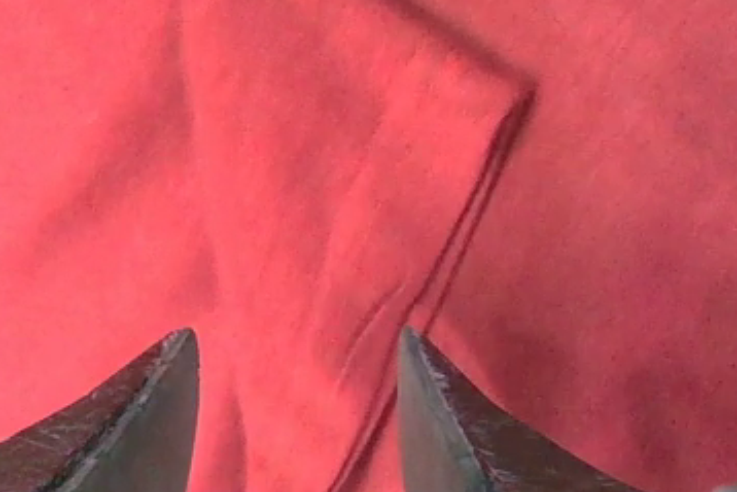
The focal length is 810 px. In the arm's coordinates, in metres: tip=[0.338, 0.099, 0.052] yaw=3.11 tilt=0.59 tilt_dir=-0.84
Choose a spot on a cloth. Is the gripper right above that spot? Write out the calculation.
Cloth: pixel (52, 64)
Where the gripper would land: (367, 271)
Gap right in the image ≈ -0.085 m
Gap up in the image ≈ 0.037 m
Image right, in the arm's axes = (cos(yaw), sin(yaw)) = (cos(3.11), sin(3.11)) = (-1.000, 0.032)
Image up, in the arm's axes = (-sin(yaw), cos(yaw)) = (-0.032, -1.000)
Move = gap right × image right + gap up × image up = -0.085 × (-1.000, 0.032) + 0.037 × (-0.032, -1.000) = (0.084, -0.040) m
Target = tip + move = (0.338, 0.099) + (0.084, -0.040) = (0.422, 0.059) m
Length of the move = √(0.084² + (-0.040)²) = 0.093 m
Lined up (within 0.02 m)? 0.093 ≥ 0.02, so no
